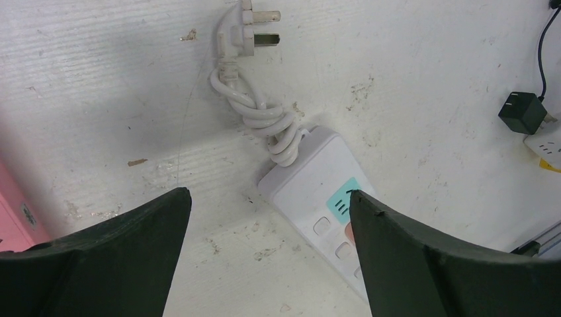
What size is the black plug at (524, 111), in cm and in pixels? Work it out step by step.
Real size ≈ 5.0 cm
Opposite edges: (512, 130), (535, 94)
Size in the image = √((535 - 512)² + (130 - 94)²) = 43 px
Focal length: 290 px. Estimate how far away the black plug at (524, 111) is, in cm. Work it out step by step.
Distance = focal length · real size / size in the image = 290 · 5.0 / 43 = 33.7 cm
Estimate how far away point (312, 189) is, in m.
0.23
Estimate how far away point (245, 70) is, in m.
0.21
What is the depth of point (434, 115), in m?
0.31
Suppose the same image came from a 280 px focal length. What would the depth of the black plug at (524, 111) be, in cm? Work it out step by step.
Distance = focal length · real size / size in the image = 280 · 5.0 / 43 = 32.6 cm
